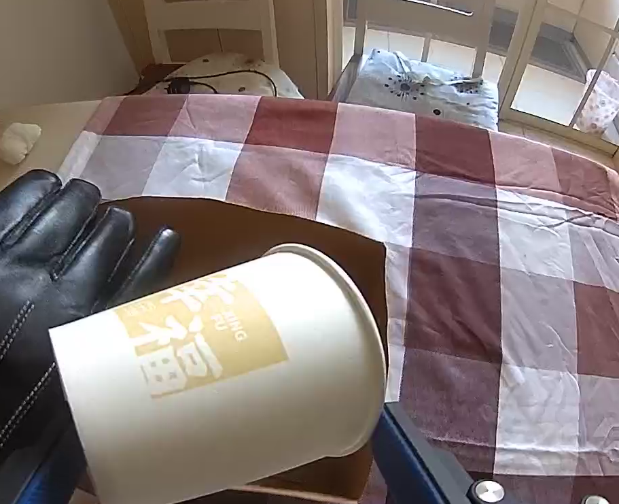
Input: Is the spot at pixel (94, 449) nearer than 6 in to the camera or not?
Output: yes
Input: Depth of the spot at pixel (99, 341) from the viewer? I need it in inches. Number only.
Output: 3.5
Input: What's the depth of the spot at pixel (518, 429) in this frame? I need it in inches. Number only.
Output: 13.9
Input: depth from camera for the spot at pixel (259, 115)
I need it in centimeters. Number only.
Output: 48.3
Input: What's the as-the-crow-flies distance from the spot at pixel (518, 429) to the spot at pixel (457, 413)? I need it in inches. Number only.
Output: 3.0
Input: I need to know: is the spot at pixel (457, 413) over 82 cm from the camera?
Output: no
